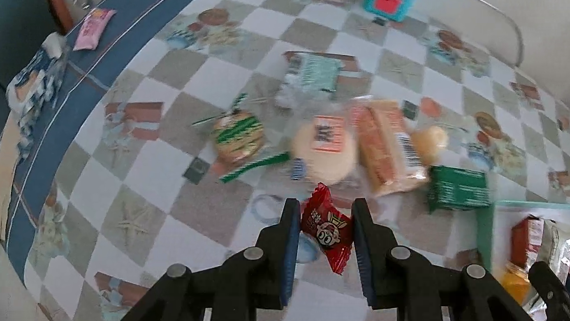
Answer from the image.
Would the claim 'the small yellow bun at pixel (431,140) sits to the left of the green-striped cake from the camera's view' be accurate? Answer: no
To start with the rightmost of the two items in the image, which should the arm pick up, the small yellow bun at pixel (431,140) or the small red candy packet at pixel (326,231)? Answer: the small yellow bun
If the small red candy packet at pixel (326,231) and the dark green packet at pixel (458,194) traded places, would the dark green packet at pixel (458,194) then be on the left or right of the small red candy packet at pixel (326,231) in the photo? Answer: left
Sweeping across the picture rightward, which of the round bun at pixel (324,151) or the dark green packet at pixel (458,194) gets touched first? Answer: the round bun
